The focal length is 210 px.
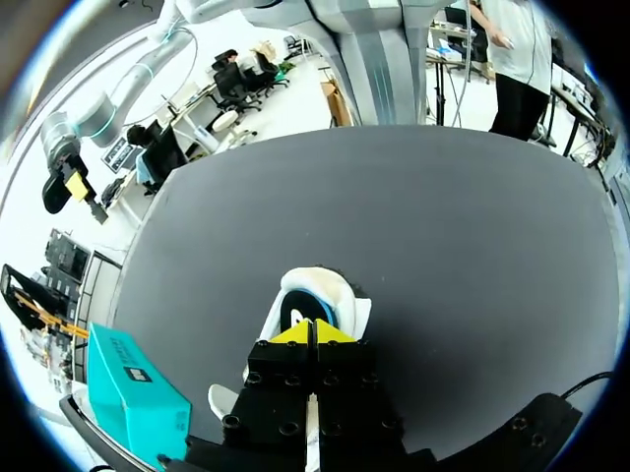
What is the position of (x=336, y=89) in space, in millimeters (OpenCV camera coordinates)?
(157, -1051, 1163)

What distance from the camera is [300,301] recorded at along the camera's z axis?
0.172 m

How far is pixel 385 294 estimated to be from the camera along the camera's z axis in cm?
24.8

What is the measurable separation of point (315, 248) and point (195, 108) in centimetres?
382.2

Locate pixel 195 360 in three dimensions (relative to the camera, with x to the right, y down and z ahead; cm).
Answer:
(-21.5, 21.7, 28.8)

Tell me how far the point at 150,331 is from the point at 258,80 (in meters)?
3.916

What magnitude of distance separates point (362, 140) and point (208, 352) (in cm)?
51.1

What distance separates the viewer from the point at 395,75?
469 mm

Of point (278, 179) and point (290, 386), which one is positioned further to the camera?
point (278, 179)

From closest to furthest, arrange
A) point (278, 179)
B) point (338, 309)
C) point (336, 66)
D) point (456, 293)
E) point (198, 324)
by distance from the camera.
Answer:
point (338, 309), point (456, 293), point (198, 324), point (278, 179), point (336, 66)

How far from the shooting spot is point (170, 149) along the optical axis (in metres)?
1.484

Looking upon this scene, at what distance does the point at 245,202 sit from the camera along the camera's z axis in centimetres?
42.9

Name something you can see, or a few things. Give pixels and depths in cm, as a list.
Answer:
- sneaker [306,295]: 16.6 cm

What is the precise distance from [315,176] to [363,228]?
155mm

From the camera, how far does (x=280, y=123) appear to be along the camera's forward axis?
2.218 m

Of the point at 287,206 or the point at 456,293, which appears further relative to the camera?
the point at 287,206

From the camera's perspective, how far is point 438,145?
329 mm

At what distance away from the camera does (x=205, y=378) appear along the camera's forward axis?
266 millimetres
